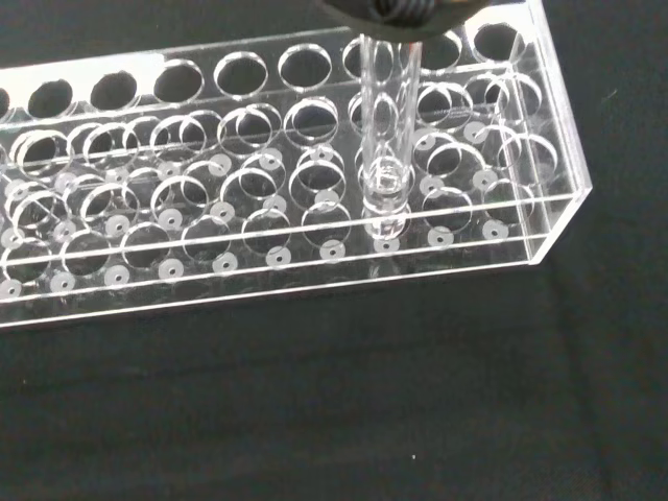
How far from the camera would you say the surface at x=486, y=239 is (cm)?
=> 28.0 centimeters
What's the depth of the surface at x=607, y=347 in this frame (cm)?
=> 26.4 centimeters
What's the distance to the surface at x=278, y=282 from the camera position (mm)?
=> 282 millimeters
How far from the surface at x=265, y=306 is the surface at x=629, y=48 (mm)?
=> 216 millimeters
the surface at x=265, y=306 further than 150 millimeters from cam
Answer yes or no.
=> yes
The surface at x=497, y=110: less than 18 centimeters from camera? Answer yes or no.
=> no
